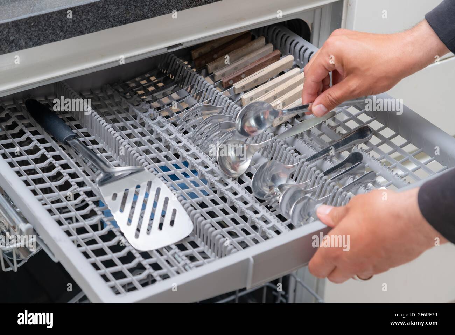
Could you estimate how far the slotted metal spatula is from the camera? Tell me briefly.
The slotted metal spatula sits about 1.032 metres away.
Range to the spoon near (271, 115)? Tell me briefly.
Close to 1.133 metres.
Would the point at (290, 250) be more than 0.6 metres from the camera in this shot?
Yes.
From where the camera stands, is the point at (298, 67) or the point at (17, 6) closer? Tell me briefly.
Going with the point at (17, 6).
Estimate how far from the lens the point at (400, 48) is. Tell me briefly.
Approximately 1.144 metres.
